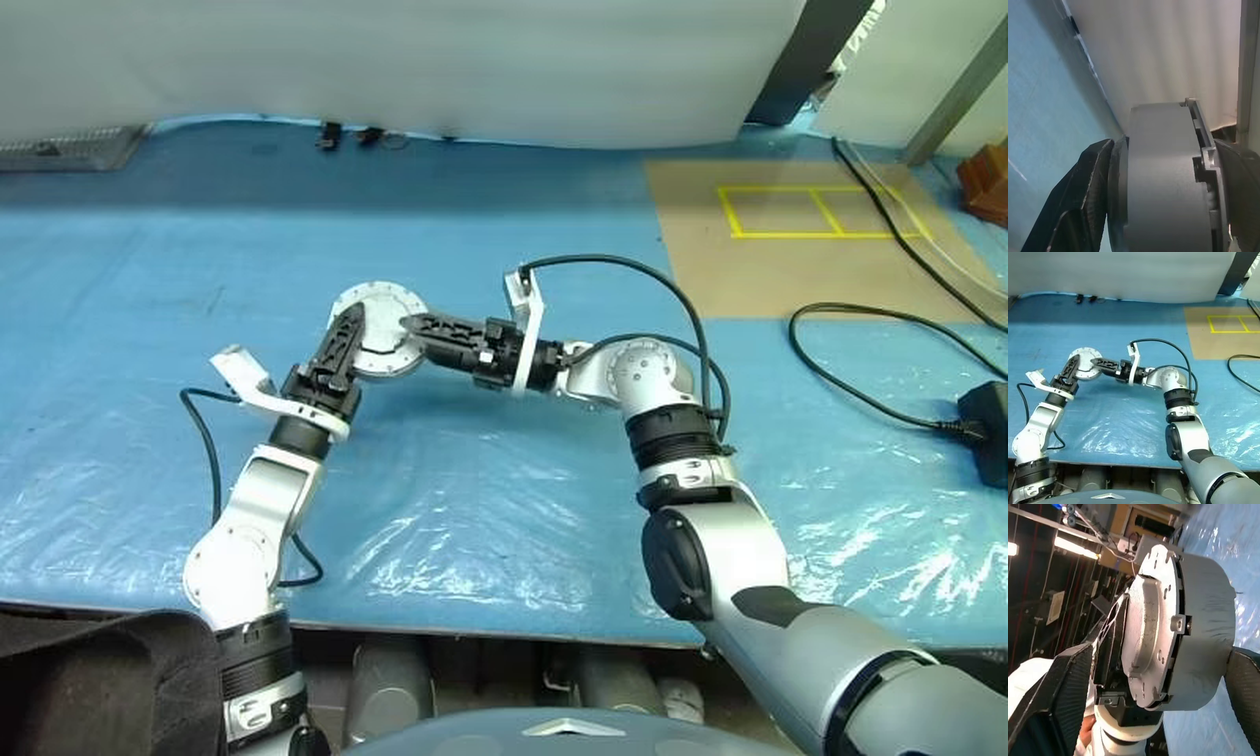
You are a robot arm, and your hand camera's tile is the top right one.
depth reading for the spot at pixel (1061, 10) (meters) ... 0.55
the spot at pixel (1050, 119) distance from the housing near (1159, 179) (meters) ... 0.24
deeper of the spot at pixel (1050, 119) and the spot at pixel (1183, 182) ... spot at pixel (1050, 119)
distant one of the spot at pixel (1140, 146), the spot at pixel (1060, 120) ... spot at pixel (1060, 120)
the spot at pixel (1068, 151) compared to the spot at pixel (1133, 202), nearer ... spot at pixel (1133, 202)
